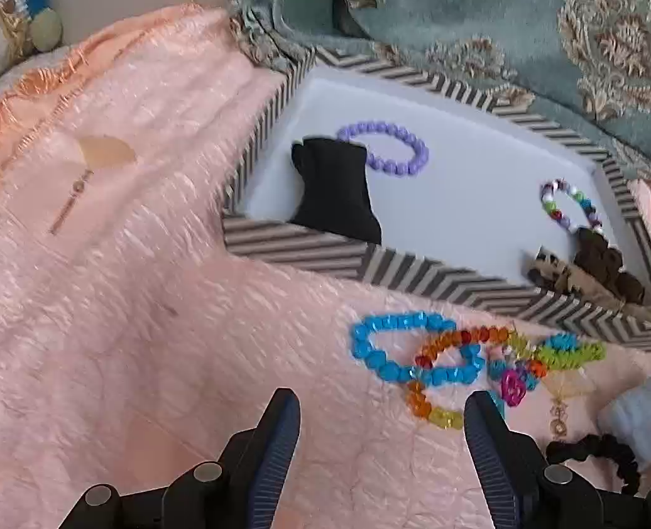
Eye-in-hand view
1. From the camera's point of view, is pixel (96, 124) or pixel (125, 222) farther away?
The farther one is pixel (96, 124).
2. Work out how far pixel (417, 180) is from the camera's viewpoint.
Looks like 285 mm.
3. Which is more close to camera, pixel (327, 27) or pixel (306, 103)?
Pretty sure it's pixel (306, 103).
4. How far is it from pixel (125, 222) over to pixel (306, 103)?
Close to 199 mm.
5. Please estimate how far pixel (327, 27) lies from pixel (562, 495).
They're about 475 mm apart.
